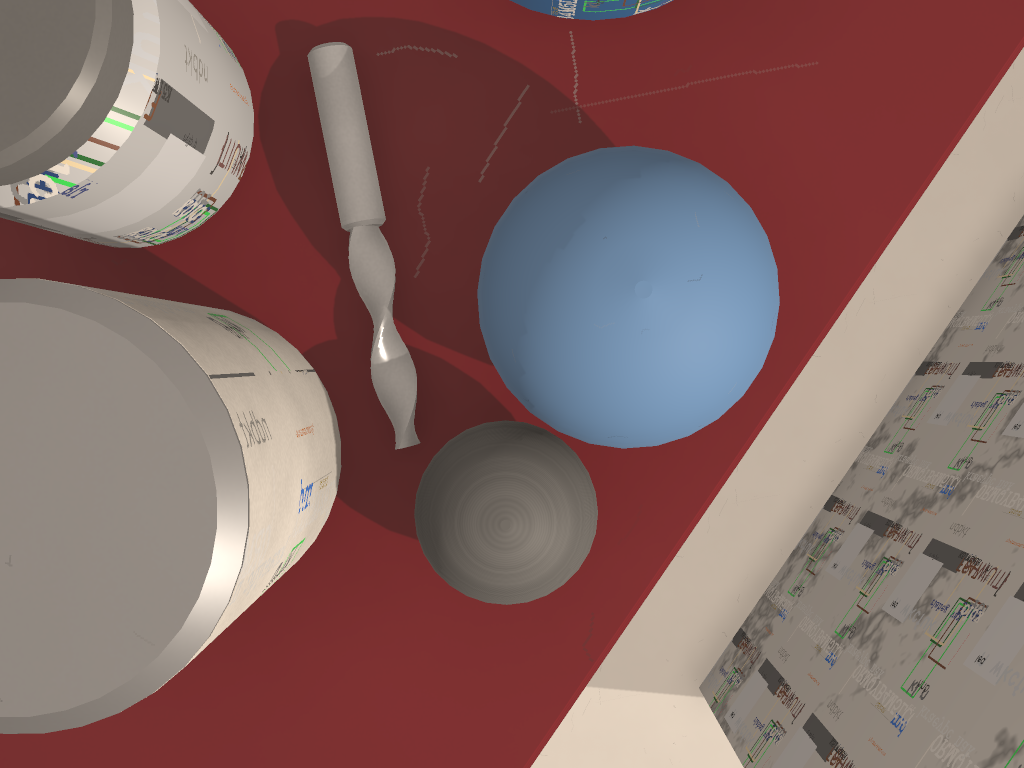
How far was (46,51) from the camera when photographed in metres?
0.190

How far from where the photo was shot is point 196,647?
0.617ft

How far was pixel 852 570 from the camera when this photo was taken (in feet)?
3.405

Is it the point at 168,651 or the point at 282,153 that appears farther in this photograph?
the point at 282,153

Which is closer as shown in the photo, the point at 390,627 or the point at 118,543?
the point at 118,543

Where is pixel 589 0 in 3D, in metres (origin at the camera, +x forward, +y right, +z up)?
(0.270, 0.018, 0.089)

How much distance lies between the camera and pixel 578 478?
26.2cm

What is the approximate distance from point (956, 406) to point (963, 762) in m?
0.437

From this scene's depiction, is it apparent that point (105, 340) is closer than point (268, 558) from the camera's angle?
Yes

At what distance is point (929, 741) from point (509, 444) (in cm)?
59.1

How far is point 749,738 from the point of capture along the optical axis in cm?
101.5

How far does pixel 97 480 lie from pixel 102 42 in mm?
72

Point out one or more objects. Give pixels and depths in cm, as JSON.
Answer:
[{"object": "can", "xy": [142, 490], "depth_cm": 18.4}]

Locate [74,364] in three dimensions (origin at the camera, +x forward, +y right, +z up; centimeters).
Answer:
(18.4, -6.9, 0.3)

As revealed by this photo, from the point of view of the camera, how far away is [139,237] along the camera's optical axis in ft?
0.890

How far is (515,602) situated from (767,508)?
3.268 ft

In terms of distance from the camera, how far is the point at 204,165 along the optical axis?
10.11 inches

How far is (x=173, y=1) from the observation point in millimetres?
225
